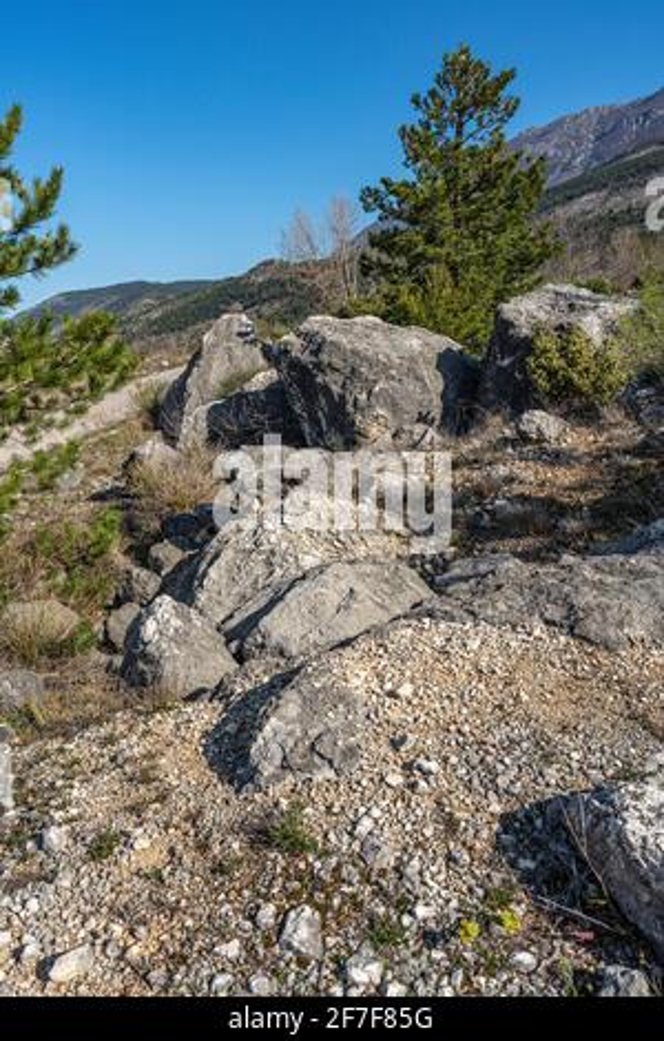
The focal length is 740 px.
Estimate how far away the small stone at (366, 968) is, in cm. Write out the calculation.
Edge pixels: (364, 949), (364, 993)
Physical span ≈ 15.0 cm
Span in pixels = 993 - 949 = 44 px
Depth = focal length · physical span / span in pixels = 740 · 15.0 / 44 = 252.3 cm
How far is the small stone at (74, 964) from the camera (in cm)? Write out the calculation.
Edge pixels: (47, 975), (94, 955)
Physical span ≈ 18.9 cm
Span in pixels = √((94 - 47)² + (975 - 955)²) = 51 px
Depth = focal length · physical span / span in pixels = 740 · 18.9 / 51 = 274.2 cm
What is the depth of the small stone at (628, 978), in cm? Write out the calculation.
Edge pixels: (598, 983), (650, 983)
Physical span ≈ 16.5 cm
Span in pixels = 650 - 598 = 52 px
Depth = focal length · physical span / span in pixels = 740 · 16.5 / 52 = 234.8 cm
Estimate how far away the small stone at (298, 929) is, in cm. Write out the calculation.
Edge pixels: (305, 904), (305, 959)
Physical span ≈ 20.4 cm
Span in pixels = 959 - 904 = 55 px
Depth = focal length · physical span / span in pixels = 740 · 20.4 / 55 = 274.5 cm
